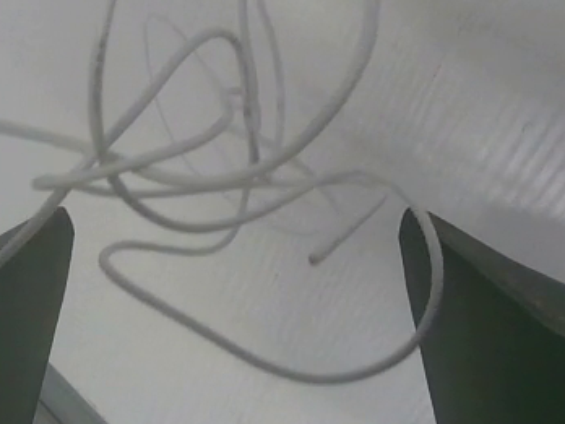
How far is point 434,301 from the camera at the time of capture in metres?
0.132

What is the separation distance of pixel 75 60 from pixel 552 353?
0.842 feet

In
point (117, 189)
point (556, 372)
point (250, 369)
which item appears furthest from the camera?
point (117, 189)

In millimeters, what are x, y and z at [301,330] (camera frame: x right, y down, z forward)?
(6, 43, 236)

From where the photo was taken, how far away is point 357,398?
22.7 centimetres

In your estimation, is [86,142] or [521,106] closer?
[521,106]

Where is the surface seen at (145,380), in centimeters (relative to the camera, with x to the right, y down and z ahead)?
(-5.8, 7.1, 27.0)

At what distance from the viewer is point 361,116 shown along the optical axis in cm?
22.4

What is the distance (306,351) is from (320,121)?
0.084 meters

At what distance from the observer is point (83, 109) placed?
28.4 cm

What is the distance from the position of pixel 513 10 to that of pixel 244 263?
13.0cm

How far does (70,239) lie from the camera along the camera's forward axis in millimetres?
152

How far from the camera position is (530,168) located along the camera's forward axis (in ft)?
0.657

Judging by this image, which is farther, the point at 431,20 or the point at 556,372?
the point at 431,20

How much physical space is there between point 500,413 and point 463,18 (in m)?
0.145

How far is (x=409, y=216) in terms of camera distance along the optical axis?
8.17 inches

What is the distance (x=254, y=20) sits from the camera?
9.57 inches

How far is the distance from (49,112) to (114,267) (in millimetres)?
83

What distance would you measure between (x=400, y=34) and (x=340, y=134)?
0.040 meters

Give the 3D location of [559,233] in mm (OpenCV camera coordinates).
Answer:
(83, 6, 197)

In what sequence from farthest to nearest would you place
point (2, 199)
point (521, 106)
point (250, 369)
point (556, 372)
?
point (2, 199), point (250, 369), point (521, 106), point (556, 372)

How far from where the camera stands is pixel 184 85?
25.8 centimetres

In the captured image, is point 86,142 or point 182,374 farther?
point 86,142
